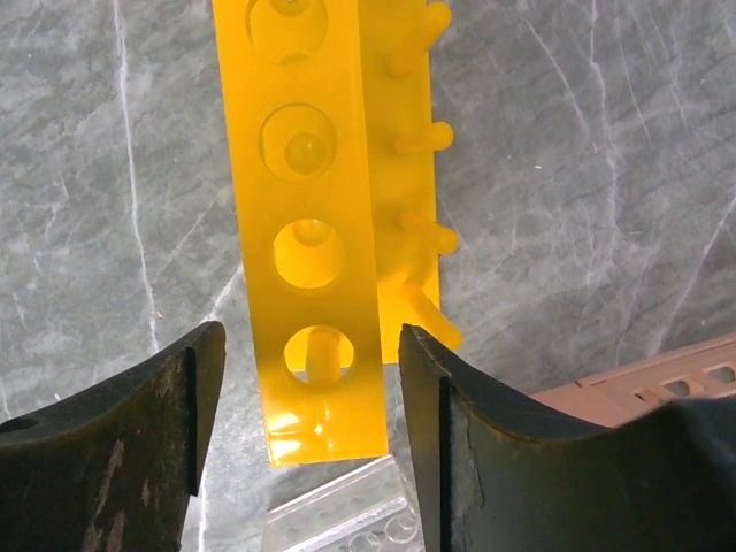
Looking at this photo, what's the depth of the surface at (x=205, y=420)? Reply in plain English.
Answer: The z-distance from the camera to the surface at (x=205, y=420) is 12.5 centimetres.
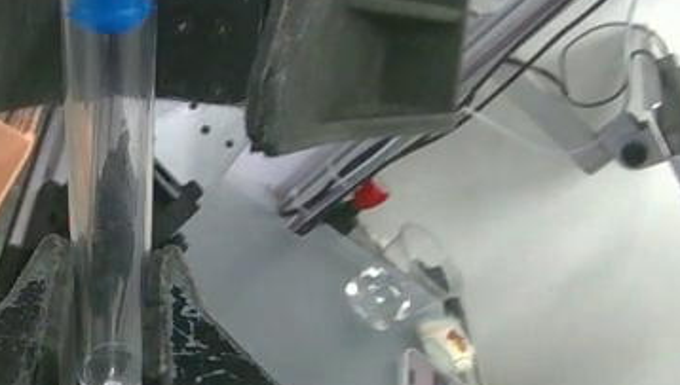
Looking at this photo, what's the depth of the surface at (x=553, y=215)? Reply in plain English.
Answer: The z-distance from the camera to the surface at (x=553, y=215) is 124.1 centimetres.
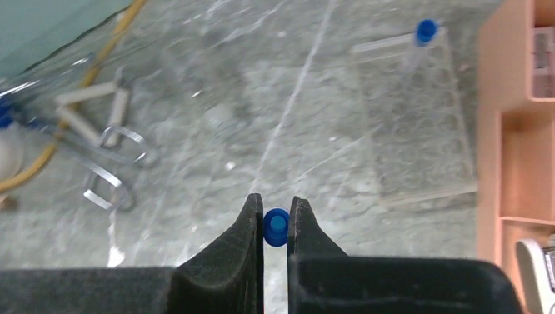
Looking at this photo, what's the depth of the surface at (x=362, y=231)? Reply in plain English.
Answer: The z-distance from the camera to the surface at (x=362, y=231) is 31.7 centimetres.
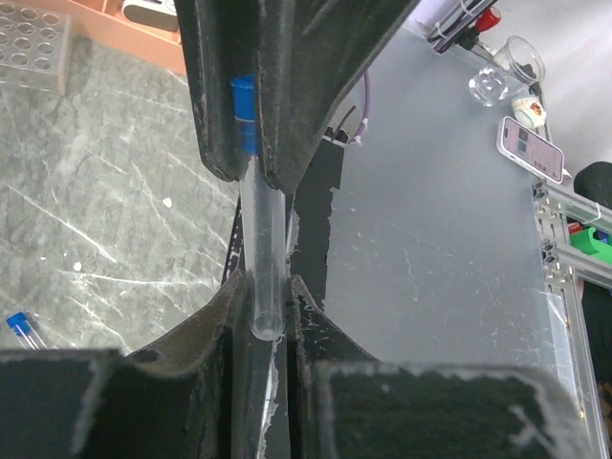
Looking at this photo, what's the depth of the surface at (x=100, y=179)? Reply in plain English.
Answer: The z-distance from the camera to the surface at (x=100, y=179) is 39.8 centimetres.
